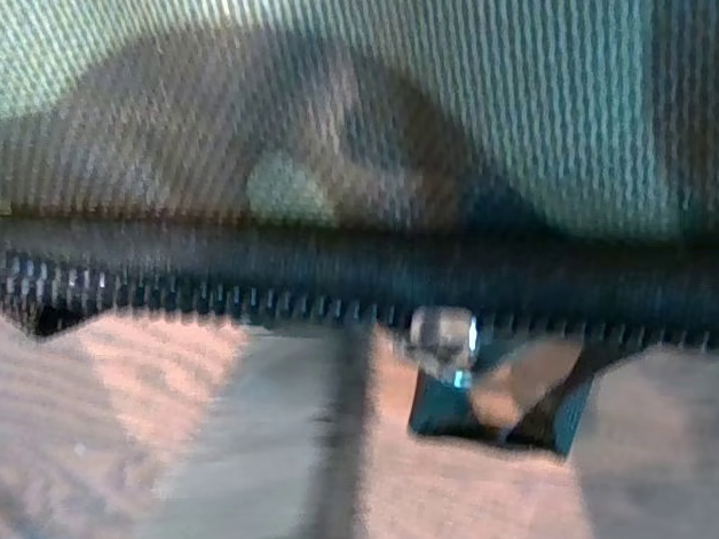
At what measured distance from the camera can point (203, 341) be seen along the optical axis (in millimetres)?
354

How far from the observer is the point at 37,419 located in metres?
0.454

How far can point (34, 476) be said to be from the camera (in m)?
0.486

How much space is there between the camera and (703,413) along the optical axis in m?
0.244

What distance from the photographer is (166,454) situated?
16.08 inches

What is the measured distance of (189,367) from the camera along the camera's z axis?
0.367 meters

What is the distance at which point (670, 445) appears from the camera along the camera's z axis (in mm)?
256

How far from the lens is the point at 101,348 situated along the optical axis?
0.393 metres

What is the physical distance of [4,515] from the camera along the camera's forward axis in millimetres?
532
